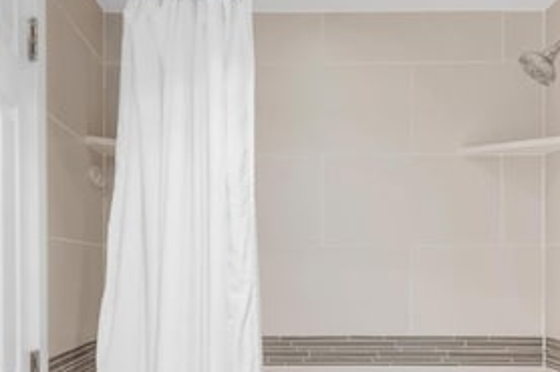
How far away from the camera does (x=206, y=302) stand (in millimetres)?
1993

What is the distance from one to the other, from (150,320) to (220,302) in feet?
0.58

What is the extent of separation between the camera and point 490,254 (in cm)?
297

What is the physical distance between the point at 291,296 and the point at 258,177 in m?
0.43

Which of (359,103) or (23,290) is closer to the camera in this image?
(23,290)

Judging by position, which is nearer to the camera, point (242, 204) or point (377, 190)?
point (242, 204)

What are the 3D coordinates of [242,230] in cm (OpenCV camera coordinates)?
(-9, 11, 200)

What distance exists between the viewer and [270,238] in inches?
116

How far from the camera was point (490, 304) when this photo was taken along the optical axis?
295 centimetres

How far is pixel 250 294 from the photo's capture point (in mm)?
1986

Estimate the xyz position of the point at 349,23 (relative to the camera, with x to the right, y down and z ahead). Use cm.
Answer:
(23, -55, 301)

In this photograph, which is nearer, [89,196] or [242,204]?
[242,204]

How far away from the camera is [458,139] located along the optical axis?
9.86 feet

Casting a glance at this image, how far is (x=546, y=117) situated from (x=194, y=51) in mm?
1435

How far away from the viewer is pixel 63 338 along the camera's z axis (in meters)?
2.20

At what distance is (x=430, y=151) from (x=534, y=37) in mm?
529

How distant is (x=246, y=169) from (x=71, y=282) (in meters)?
0.66

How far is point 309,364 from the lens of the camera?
9.54 feet

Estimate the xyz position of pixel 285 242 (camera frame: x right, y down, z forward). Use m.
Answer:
(0.02, 0.20, 2.95)

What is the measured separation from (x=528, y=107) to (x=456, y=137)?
269mm

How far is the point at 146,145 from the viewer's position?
2052 mm
